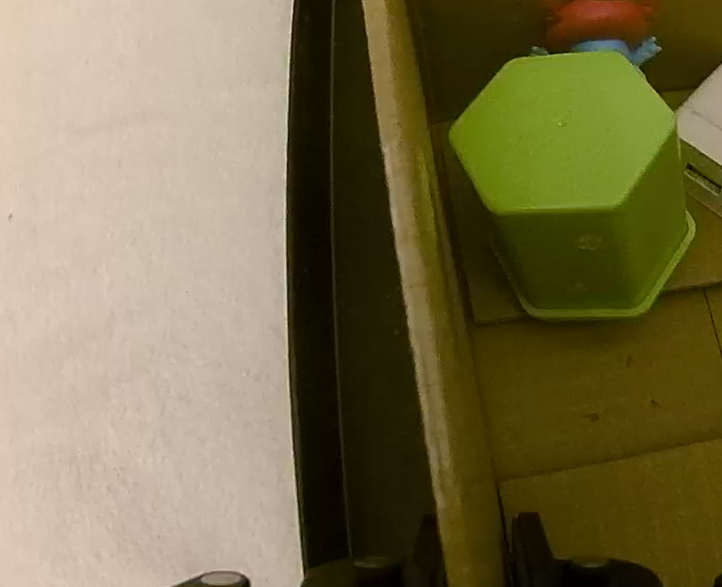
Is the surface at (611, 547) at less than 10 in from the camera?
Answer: Yep.
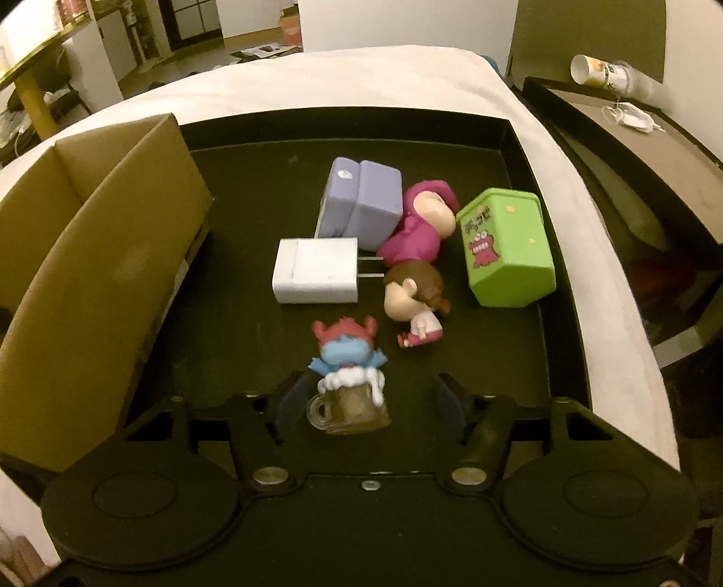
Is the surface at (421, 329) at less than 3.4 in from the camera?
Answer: Nope.
